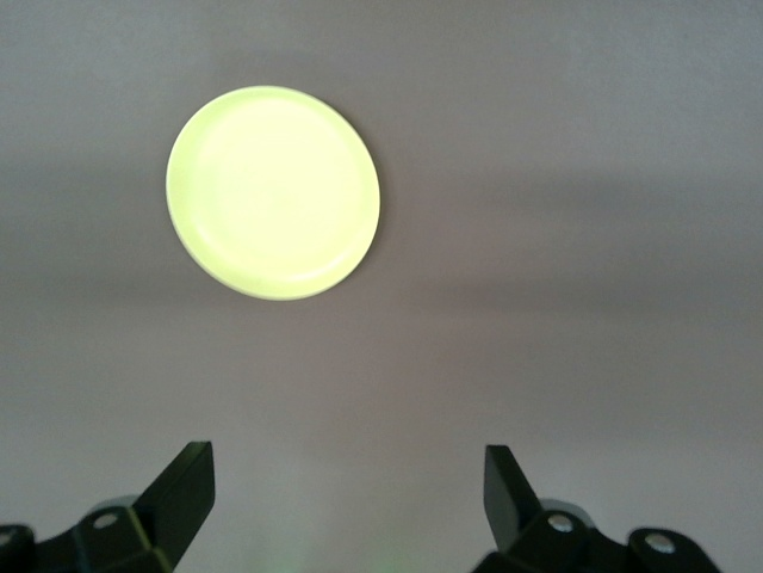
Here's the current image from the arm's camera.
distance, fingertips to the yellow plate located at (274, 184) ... 302 mm
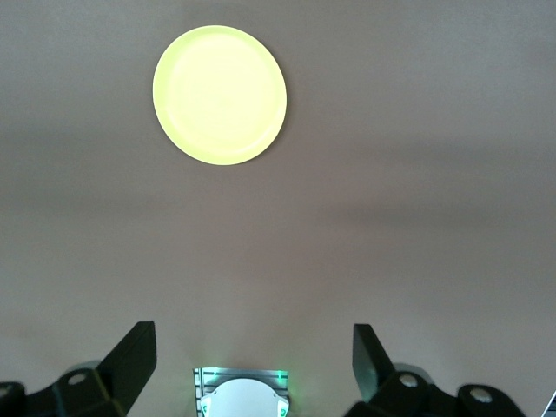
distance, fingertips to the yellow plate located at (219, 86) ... 393 mm
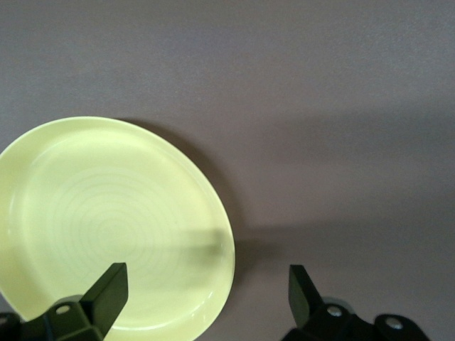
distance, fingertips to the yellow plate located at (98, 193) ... 100 mm
